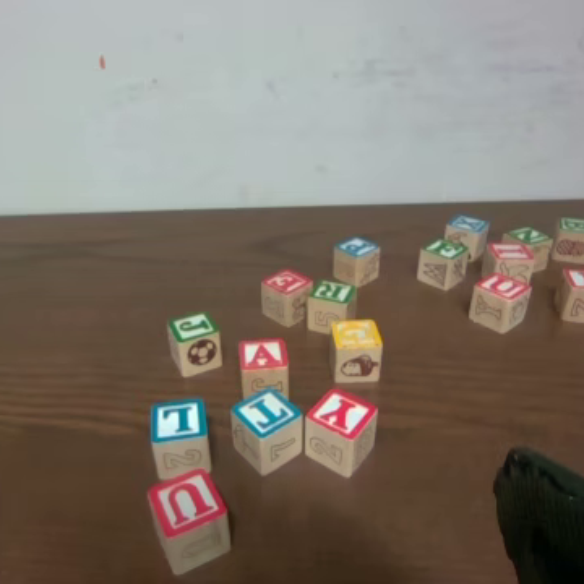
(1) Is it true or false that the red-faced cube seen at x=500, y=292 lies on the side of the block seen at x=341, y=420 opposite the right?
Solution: false
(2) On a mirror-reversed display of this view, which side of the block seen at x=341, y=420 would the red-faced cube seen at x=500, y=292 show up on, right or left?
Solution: left
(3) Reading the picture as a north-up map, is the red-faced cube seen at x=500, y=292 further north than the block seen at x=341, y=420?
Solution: yes
